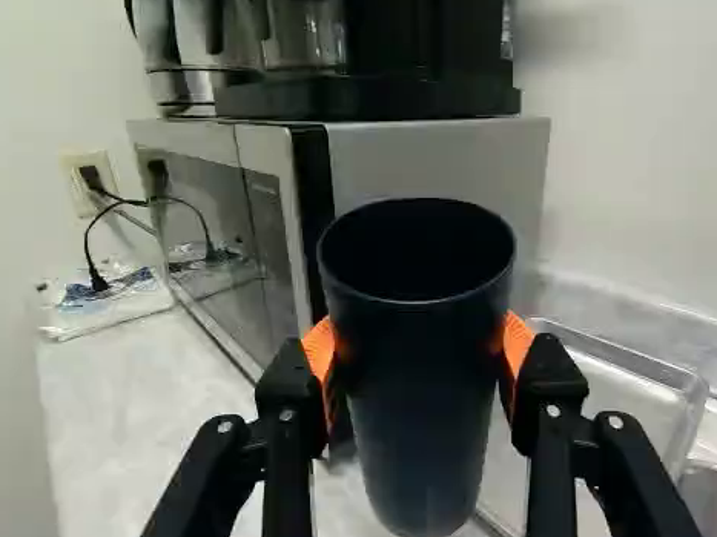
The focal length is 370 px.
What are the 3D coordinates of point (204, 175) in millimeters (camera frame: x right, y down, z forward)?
(-150, -92, 390)

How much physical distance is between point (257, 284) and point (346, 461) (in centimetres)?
20.1

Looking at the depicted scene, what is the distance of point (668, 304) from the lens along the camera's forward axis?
428 millimetres

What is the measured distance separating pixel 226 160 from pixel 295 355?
0.787ft

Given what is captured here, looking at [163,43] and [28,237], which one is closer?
[163,43]

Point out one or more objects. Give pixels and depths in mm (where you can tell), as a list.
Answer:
- dark cup (418, 433): 141 mm
- shallow see-through tray (693, 410)

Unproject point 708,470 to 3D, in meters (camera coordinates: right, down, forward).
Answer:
(0.347, 0.203, 0.316)

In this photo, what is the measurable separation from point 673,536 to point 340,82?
314mm

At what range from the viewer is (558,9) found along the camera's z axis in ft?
1.47

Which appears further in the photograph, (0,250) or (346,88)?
(0,250)

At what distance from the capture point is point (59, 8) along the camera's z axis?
64.7 centimetres

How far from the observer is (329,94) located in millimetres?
296

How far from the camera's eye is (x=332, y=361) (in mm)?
156

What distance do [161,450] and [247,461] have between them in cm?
38.3

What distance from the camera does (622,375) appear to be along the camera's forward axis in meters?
0.44

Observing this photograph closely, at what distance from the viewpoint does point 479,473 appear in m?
0.18

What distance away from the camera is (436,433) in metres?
0.14

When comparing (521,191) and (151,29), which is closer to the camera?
(521,191)
